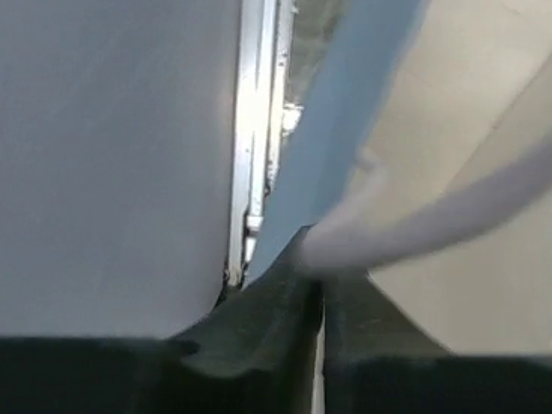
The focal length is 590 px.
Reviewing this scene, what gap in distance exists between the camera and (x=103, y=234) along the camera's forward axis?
0.239 m

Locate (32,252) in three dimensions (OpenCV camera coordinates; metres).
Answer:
(-0.074, 0.013, 0.190)

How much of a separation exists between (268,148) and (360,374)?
0.387m

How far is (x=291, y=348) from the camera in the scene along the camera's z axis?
0.259 feet

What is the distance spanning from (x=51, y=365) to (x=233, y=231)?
418 mm

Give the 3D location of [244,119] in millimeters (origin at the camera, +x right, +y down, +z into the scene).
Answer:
(-22, -62, 419)

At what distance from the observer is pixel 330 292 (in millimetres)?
101

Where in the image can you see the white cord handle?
(515,169)

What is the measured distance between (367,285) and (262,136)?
1.050 feet

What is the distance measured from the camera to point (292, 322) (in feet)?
0.290

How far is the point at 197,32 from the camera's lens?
31.7cm

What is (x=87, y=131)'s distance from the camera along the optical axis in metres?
0.215

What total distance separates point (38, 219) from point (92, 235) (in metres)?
0.040

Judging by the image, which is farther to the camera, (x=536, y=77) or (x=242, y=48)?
(x=242, y=48)

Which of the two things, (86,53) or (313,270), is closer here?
(313,270)

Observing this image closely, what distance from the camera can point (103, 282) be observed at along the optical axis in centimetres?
24.7

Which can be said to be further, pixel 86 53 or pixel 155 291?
pixel 155 291

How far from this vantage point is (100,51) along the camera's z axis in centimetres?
21.2
